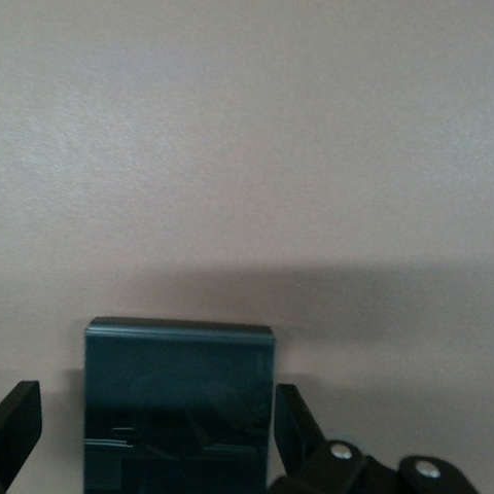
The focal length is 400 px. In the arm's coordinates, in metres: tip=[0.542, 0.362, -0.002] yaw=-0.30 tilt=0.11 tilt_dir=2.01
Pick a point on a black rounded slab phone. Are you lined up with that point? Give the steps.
Black rounded slab phone: pixel (179, 401)
Where the gripper would land: (161, 393)
Offset right in the image ~ 0.008 m
Offset up in the image ~ 0.000 m
Image right, in the arm's axes = (cos(yaw), sin(yaw)) = (cos(-0.30), sin(-0.30)) = (0.955, -0.296)
Image up, in the arm's axes = (-sin(yaw), cos(yaw)) = (0.296, 0.955)
Move = offset right * image right + offset up * image up = 0.008 * (0.955, -0.296) + 0.000 * (0.296, 0.955) = (0.008, -0.002) m
Target = tip + move = (0.542, 0.362) + (0.008, -0.002) = (0.550, 0.360) m
Length of the move = sqrt(0.008**2 + (-0.002)**2) = 0.008 m
Lined up (within 0.02 m)? 0.008 < 0.02, so yes
